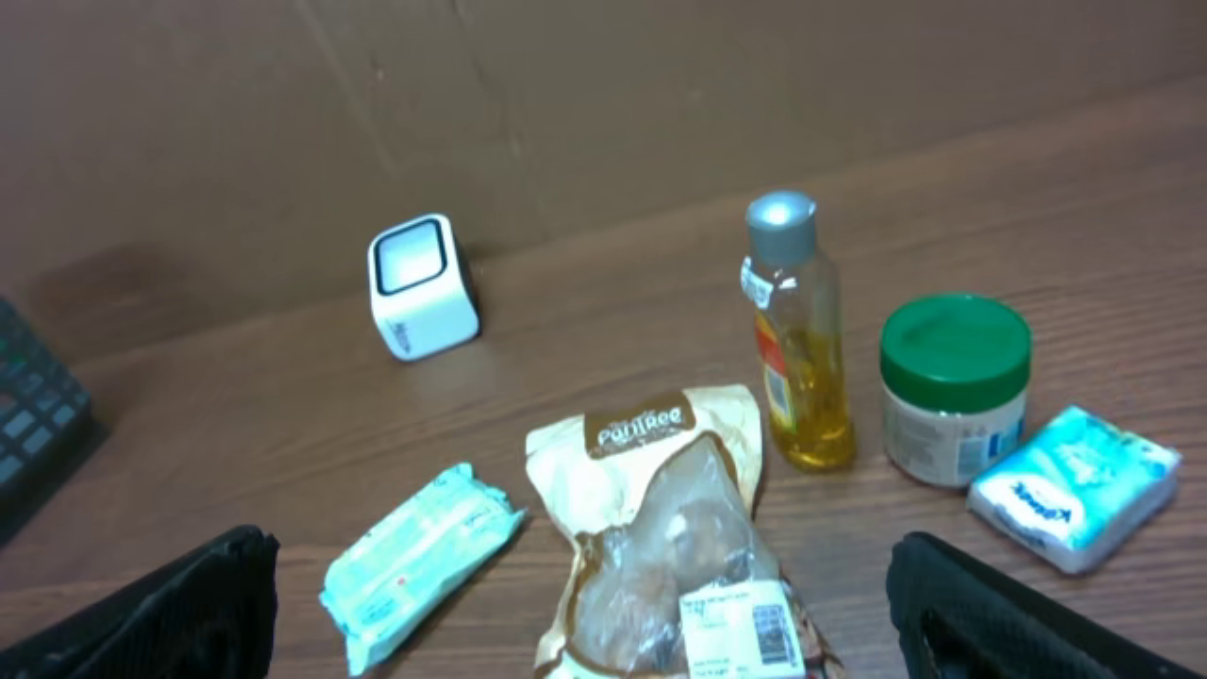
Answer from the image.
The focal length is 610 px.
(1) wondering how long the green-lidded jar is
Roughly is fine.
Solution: About 99 millimetres
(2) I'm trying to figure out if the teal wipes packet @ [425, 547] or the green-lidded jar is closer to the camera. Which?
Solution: The green-lidded jar
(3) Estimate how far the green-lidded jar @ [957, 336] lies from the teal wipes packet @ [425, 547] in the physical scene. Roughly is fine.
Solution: About 320 millimetres
